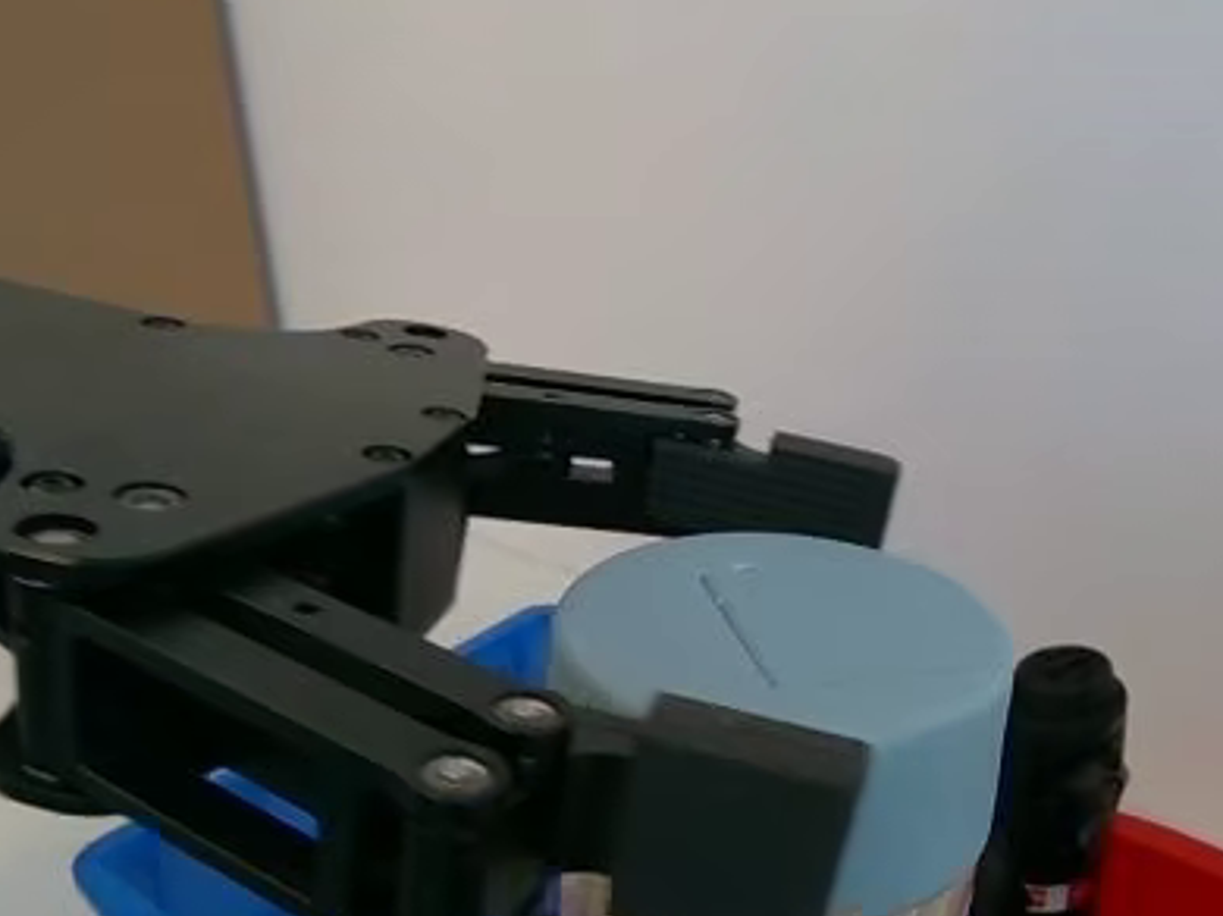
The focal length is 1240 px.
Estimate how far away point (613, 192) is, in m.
0.618
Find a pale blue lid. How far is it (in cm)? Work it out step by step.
Pixel: (820, 635)
Endpoints: (644, 547), (988, 820)
Span in pixels = √((988 - 644)² + (820 - 547)²) = 439 px
Physical span ≈ 4.6 cm
Distance from the camera = focal length × physical span / span in pixels = 1240 × 4.6 / 439 = 13.0 cm
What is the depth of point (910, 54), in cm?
49.2
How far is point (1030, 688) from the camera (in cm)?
35.9
